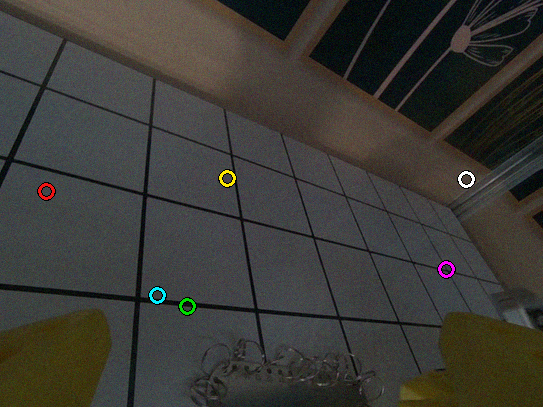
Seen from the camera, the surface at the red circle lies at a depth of 24.7 centimeters.
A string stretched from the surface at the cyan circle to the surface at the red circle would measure 11.4 centimeters.
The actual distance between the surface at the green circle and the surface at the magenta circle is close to 47.0 centimeters.
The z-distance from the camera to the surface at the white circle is 77.4 centimeters.
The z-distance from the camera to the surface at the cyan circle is 24.6 centimeters.
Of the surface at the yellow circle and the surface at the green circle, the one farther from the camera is the surface at the yellow circle.
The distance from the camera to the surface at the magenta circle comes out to 55.7 centimeters.
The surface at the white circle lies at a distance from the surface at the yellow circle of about 64.0 centimeters.
